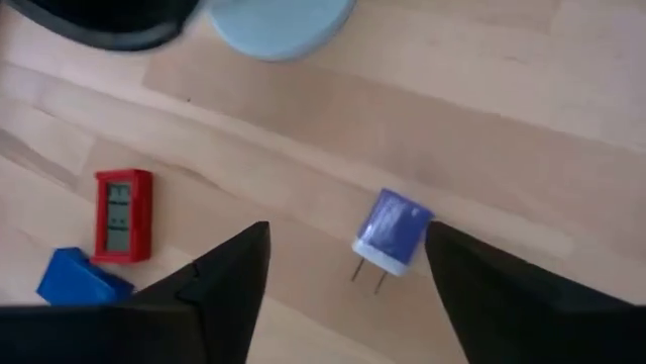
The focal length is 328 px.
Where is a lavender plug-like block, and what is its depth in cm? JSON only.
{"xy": [392, 232], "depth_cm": 15.5}
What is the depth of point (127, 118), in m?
0.24
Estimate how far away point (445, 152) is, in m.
0.18
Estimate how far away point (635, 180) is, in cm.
15.3
